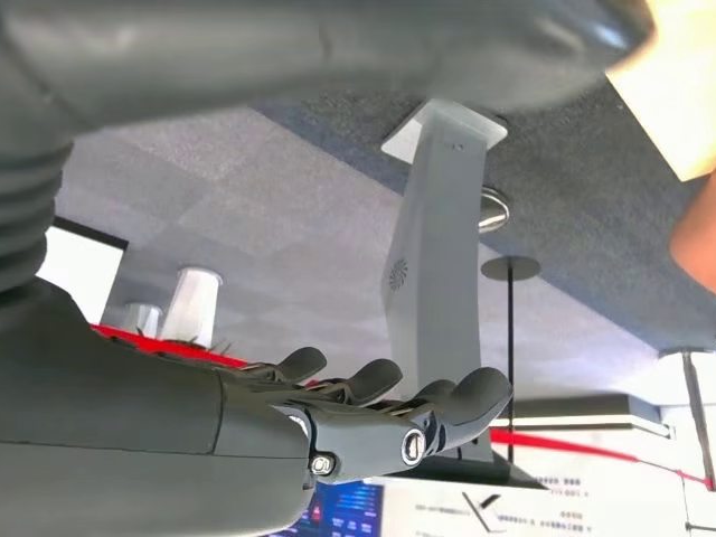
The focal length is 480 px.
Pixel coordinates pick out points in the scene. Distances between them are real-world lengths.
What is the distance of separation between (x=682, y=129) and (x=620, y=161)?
1.339 m

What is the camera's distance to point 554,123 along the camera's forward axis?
57.19 inches

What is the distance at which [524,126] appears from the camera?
58.24 inches

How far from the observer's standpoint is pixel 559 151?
61.53 inches

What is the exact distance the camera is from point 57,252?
7.991ft

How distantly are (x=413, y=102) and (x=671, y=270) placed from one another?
1639 millimetres

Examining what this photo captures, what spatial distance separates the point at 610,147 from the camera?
5.002 ft

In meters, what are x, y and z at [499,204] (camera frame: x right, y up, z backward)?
(0.539, 0.245, -1.837)

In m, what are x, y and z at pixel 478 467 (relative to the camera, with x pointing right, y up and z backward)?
(0.268, -0.443, -1.064)

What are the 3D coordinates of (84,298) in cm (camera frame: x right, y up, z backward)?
(-143.2, -15.5, -252.1)

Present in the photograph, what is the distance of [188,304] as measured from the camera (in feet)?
9.044

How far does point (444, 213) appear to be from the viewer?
1.338 m

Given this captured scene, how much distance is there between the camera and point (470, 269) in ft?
4.368

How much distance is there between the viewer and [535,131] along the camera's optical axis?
149.4 cm
